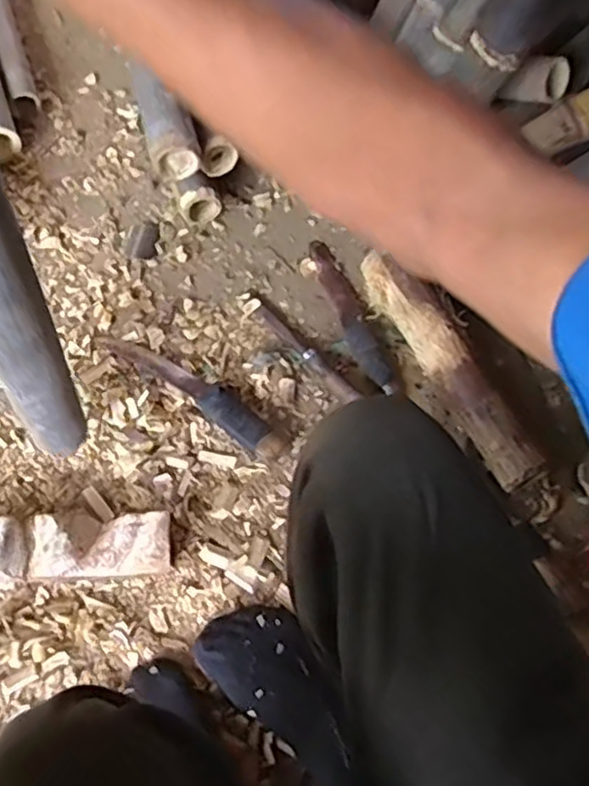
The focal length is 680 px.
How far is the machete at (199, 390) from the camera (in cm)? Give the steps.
Edge pixels: (110, 337), (276, 456)
Real size ~ 26.5 cm
Size in pixels = sqrt((276 - 110)**2 + (456 - 337)**2) = 204 px
Distance from the camera = focal length * real size / size in pixels = 680 * 26.5 / 204 = 88.3 cm
